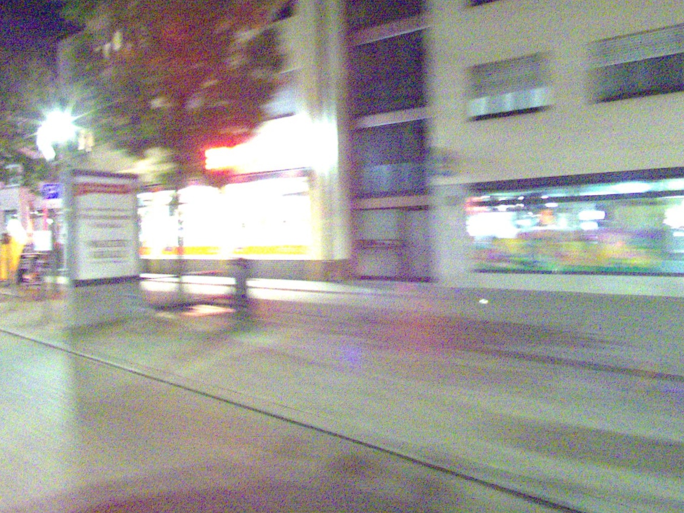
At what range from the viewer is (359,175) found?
1601 centimetres

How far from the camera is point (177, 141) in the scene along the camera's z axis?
8986mm

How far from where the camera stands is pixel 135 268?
9435mm

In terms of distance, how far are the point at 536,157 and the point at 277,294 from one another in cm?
711

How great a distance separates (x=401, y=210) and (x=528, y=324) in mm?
7001

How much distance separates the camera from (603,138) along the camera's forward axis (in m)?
11.6

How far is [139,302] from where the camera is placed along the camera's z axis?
7.81 meters

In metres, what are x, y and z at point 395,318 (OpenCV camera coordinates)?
(0.96, 1.07, 9.53)

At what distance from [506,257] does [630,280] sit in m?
2.64

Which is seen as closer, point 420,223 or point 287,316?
point 287,316

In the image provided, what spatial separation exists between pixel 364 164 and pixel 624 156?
6941 millimetres

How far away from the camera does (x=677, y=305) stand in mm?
10138

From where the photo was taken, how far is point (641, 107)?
441 inches

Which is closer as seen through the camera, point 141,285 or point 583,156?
point 141,285

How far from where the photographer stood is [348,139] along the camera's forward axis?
15.9m

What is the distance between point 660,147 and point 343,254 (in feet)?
27.6

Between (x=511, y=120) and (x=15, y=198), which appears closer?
(x=511, y=120)

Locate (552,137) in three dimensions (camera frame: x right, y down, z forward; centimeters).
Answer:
(482, -266, 1215)

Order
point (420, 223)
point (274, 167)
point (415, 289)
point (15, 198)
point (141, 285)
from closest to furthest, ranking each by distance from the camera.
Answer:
1. point (141, 285)
2. point (415, 289)
3. point (420, 223)
4. point (274, 167)
5. point (15, 198)

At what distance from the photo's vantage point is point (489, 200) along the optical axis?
46.3 ft

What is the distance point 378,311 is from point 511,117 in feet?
19.3

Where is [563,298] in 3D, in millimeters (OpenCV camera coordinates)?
(4730, 864, 11474)

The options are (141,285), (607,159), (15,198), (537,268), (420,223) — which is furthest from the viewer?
(15,198)
